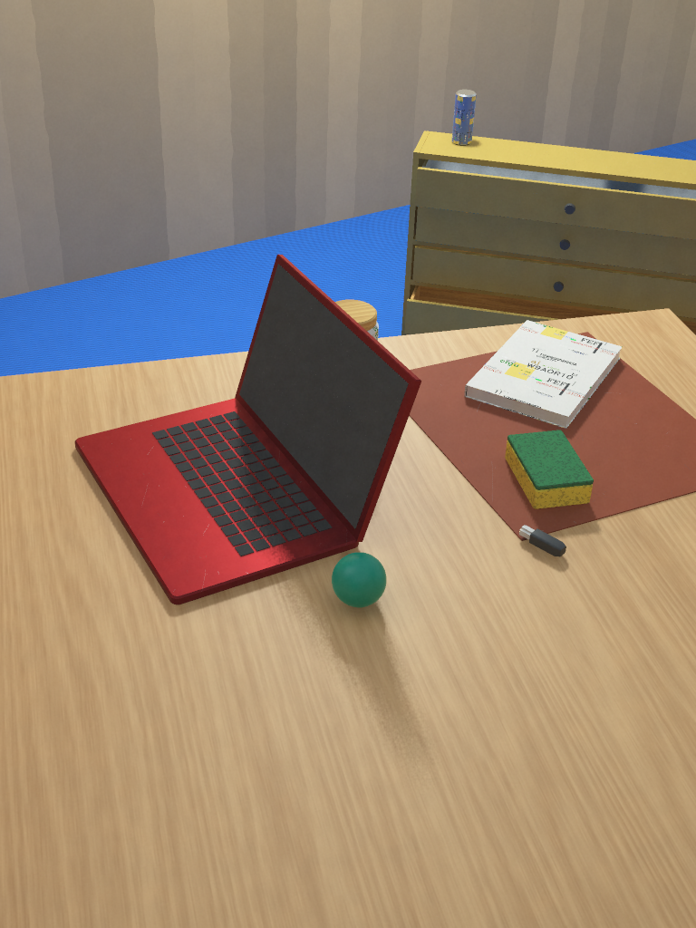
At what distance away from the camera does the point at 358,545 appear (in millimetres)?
1319

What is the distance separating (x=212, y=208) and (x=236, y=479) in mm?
2672

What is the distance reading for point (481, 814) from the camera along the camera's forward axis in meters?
1.03

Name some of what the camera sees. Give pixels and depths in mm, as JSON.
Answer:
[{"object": "ball", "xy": [359, 579], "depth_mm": 1203}, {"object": "book", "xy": [544, 373], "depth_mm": 1597}]

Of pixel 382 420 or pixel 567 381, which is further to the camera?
pixel 567 381

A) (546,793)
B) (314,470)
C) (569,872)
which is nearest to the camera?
(569,872)

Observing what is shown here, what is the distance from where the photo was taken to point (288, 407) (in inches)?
56.29

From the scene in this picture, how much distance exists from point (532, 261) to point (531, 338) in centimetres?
155.4

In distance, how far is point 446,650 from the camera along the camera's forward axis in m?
1.19

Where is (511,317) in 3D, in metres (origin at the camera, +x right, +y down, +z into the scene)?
(0.436, -0.390, 3.182)

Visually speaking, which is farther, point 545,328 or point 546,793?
point 545,328

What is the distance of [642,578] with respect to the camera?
1.29 metres

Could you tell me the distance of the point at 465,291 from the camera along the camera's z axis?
10.731 ft

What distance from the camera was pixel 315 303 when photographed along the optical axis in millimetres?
1382

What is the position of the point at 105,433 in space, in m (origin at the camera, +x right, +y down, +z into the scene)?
(-0.297, -0.037, 1.463)

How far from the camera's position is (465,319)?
3.22 m

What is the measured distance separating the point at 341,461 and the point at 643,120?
3.89m

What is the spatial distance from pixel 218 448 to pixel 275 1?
2609mm
